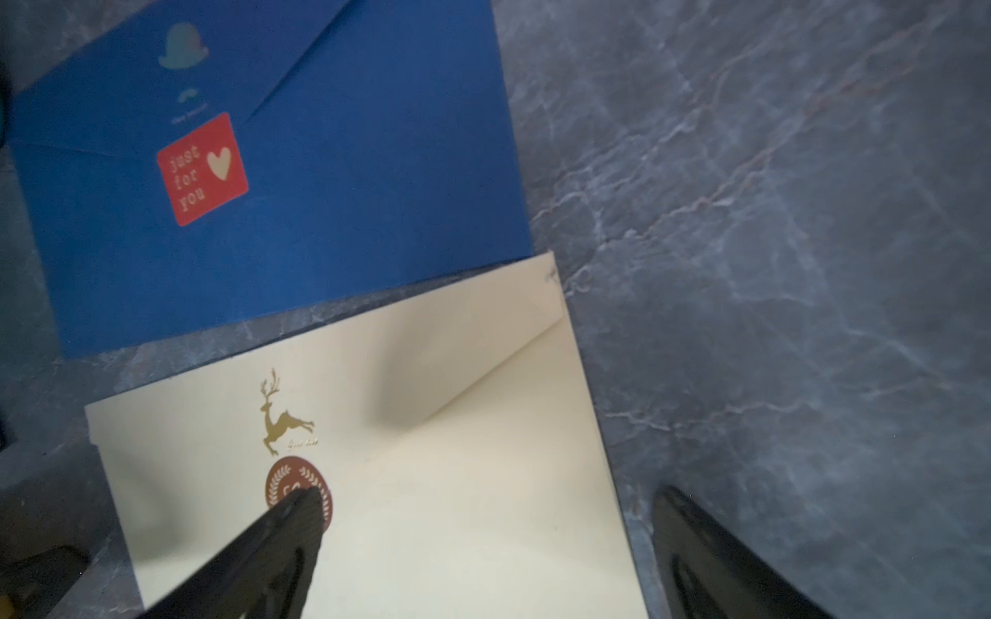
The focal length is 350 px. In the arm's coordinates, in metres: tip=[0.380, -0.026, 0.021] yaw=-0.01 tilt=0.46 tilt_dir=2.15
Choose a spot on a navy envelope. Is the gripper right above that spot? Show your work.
Navy envelope: pixel (359, 93)
Where the gripper would land: (500, 476)
Error right in the image ≈ -0.046 m
Error up in the image ≈ 0.111 m
Image right, in the arm's axes = (cos(yaw), sin(yaw)) = (cos(-0.01), sin(-0.01)) = (1.000, -0.010)
Image up, in the arm's axes = (-sin(yaw), cos(yaw)) = (0.010, 1.000)
Move = error right * image right + error up * image up = -0.046 * (1.000, -0.010) + 0.111 * (0.010, 1.000) = (-0.045, 0.111) m
Goal = tip + move = (0.380, -0.026) + (-0.045, 0.111) = (0.335, 0.085) m
Distance to move = sqrt((-0.045)^2 + 0.111^2) = 0.120 m
Lined up (within 0.02 m)? 0.120 >= 0.02, so no
